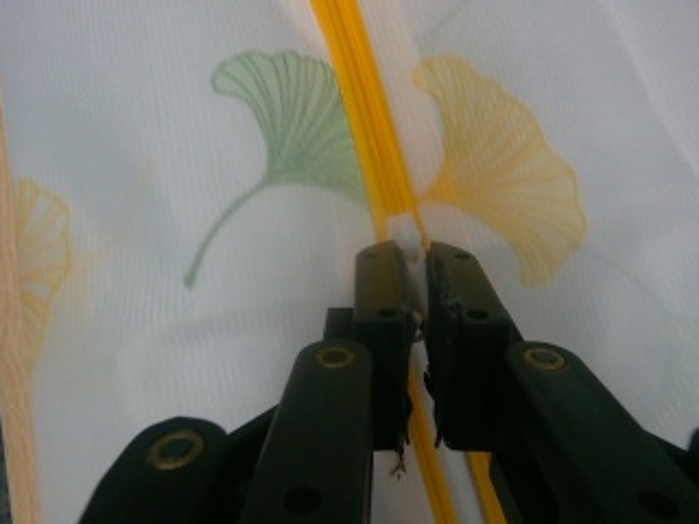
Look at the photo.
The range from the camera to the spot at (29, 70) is 129 mm.
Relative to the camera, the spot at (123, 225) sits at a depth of 122 mm.
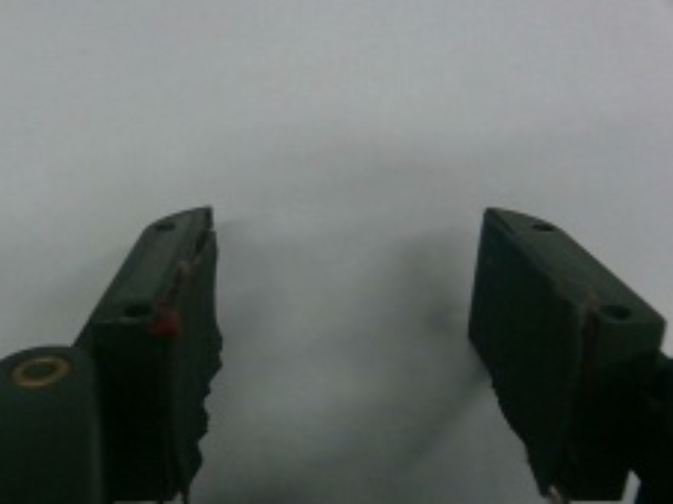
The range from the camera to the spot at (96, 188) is 126 mm.
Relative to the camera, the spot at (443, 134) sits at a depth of 134 mm.
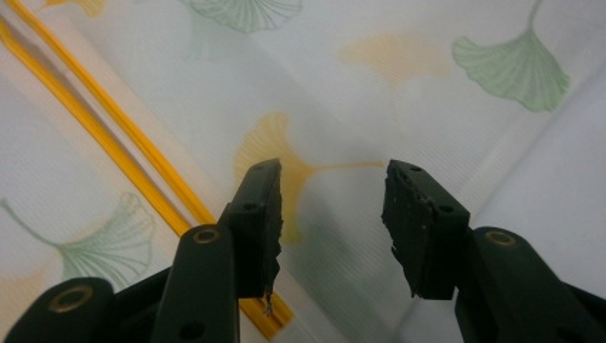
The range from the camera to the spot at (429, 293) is 75 mm.
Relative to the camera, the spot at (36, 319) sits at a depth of 51 mm.
